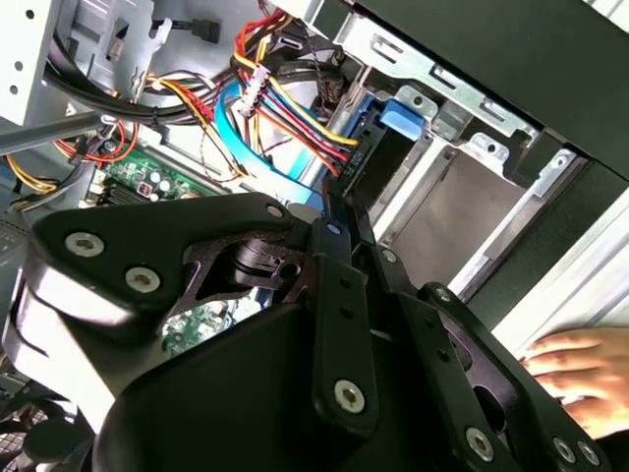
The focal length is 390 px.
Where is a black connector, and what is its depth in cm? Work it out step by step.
Location: (203, 29)
Opposite edges: (192, 27), (219, 34)
Span in pixels = √((219 - 192)² + (34 - 27)²) = 28 px
Real span ≈ 1.9 cm
Depth = focal length × real span / span in pixels = 390 × 1.9 / 28 = 26.5 cm
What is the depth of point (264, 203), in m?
0.114
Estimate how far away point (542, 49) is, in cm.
12.8
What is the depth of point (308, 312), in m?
0.087
